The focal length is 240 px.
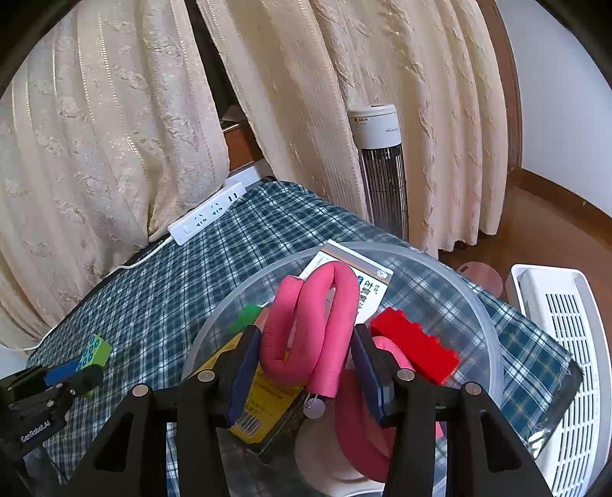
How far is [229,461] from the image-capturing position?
122 millimetres

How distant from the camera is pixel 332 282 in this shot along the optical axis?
0.14m

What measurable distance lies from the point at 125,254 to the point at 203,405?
0.59m

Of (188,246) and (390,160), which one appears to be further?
(390,160)

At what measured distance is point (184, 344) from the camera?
22.5cm

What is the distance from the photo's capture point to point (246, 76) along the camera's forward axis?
38.5 centimetres

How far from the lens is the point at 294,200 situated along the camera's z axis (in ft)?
1.32

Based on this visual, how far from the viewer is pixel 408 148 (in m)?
0.65

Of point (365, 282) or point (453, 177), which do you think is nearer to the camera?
point (365, 282)

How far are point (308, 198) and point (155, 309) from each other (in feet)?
1.00

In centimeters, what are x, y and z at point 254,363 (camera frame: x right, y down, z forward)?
(-2.5, 4.5, 10.5)

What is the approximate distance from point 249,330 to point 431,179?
2.580 feet

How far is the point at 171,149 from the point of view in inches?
13.11

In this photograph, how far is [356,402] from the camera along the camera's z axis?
0.311ft

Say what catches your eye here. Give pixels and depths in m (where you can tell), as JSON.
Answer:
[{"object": "white slotted basket", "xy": [566, 344]}, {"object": "looped pink foam tube", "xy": [314, 306], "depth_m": 0.120}, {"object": "red brick", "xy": [417, 348], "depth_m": 0.123}, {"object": "white tower heater", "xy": [383, 172], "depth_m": 0.531}]

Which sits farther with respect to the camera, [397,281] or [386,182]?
[386,182]

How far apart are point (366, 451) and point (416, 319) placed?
11.9 cm

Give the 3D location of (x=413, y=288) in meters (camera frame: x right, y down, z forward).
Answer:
(0.093, 0.017, 0.193)
